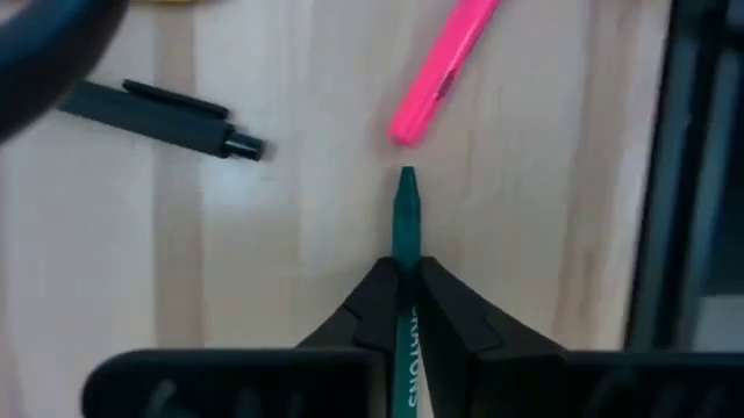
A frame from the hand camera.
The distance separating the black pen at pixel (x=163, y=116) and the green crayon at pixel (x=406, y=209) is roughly 6.5 centimeters.
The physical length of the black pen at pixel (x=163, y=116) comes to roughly 5.0 centimeters.
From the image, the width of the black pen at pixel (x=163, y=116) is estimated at 1.3 centimeters.
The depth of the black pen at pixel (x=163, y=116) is 9.3 centimeters.
